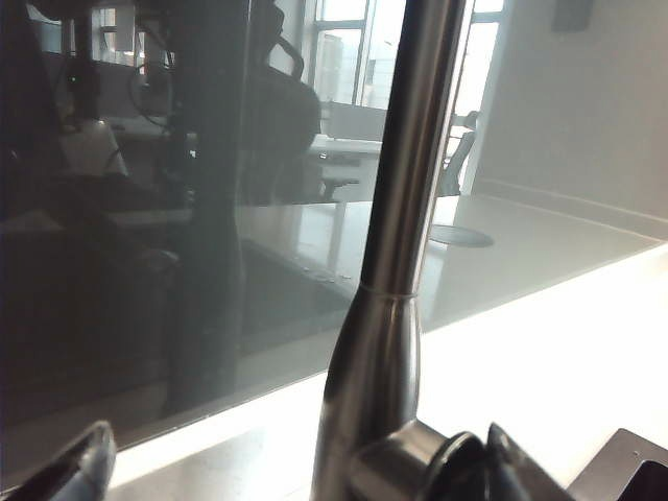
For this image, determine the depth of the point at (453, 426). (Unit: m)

Its depth is about 0.34 metres.

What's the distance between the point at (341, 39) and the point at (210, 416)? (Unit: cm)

Approximately 20 centimetres.

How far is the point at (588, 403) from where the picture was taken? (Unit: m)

Close to 0.40 metres.

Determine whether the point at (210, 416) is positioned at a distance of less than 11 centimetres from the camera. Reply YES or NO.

NO

